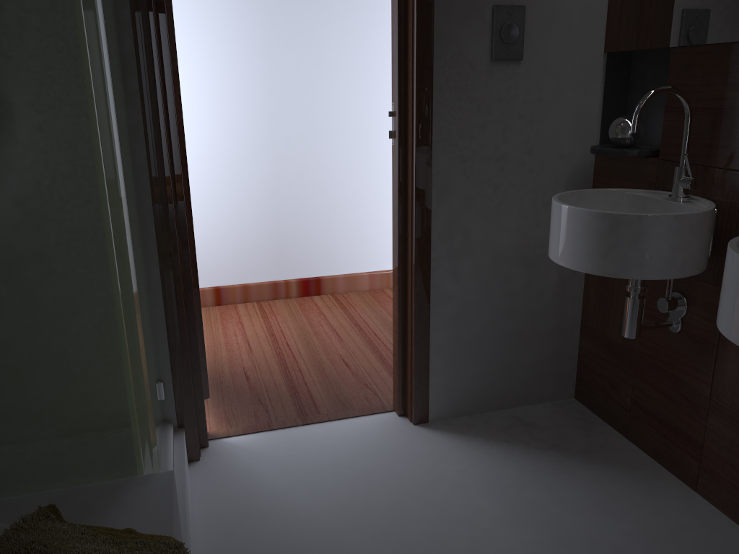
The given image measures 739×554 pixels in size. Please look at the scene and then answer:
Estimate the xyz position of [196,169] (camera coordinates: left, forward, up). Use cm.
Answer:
(91, 338, 57)

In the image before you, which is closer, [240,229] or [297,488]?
[297,488]

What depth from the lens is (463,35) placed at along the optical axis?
6.49ft

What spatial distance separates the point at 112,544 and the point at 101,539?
21mm

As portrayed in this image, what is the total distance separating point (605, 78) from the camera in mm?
2150

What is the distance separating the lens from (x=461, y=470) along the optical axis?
6.68 ft

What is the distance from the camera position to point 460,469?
6.71 ft

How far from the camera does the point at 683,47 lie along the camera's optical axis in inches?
70.5

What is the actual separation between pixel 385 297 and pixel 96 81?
2724mm

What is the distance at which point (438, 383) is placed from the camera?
2.30 meters

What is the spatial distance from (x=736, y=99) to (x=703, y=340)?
660 mm

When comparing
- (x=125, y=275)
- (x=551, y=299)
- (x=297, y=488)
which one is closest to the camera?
(x=125, y=275)

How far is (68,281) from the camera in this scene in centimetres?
114

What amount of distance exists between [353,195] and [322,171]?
23 centimetres

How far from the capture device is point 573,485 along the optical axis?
1952 mm

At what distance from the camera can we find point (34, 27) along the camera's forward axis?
102cm

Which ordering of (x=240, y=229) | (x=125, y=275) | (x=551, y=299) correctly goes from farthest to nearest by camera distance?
(x=240, y=229)
(x=551, y=299)
(x=125, y=275)

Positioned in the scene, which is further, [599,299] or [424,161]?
[599,299]

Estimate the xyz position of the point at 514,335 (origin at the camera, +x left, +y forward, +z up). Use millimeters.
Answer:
(-527, 2330, -211)

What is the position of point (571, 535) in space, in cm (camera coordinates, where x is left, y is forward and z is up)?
(-55, 174, -70)

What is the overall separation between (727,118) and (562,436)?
115 centimetres

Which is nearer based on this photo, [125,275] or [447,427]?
[125,275]

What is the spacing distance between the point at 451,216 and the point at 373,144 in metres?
1.60
